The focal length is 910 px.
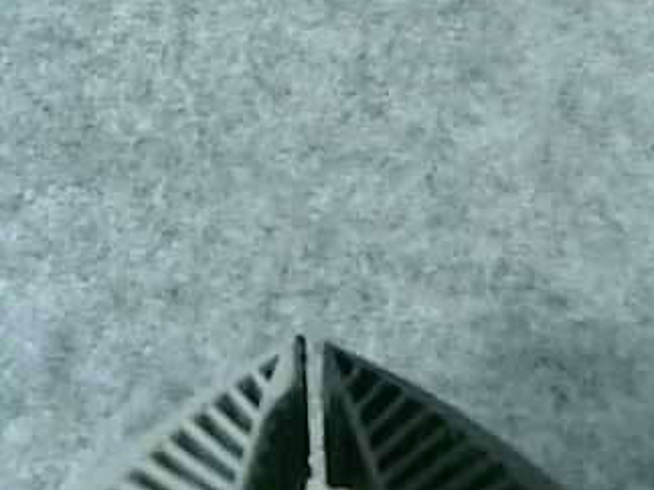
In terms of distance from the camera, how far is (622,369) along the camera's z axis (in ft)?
0.532

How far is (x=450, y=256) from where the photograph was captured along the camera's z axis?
18.1cm

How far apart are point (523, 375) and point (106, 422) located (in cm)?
8.5

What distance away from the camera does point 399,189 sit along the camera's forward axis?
19.0 cm

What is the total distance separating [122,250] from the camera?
207 millimetres

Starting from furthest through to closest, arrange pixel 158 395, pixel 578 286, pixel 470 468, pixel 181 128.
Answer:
pixel 181 128 > pixel 158 395 > pixel 578 286 > pixel 470 468

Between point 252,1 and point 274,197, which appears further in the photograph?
point 252,1

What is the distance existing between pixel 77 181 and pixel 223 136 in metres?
0.036

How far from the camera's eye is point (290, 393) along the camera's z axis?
0.392 feet

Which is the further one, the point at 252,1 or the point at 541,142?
the point at 252,1

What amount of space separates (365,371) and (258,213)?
0.081m

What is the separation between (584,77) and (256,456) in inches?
4.59

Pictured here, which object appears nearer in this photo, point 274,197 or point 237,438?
point 237,438

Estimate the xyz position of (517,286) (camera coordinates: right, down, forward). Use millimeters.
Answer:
(37, 8, 174)

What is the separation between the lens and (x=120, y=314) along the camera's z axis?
20.1 cm

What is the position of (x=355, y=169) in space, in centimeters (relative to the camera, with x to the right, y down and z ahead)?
(0.6, -1.6, 19.5)

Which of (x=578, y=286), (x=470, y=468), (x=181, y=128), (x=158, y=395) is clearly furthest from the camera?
(x=181, y=128)

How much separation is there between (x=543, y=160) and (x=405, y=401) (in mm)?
84

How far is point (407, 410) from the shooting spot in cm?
11.4

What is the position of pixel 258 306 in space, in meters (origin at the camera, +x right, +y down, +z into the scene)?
(-0.014, 0.013, 0.192)

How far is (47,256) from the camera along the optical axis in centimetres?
21.2

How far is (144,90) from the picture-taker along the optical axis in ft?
0.720

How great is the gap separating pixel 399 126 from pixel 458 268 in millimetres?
35
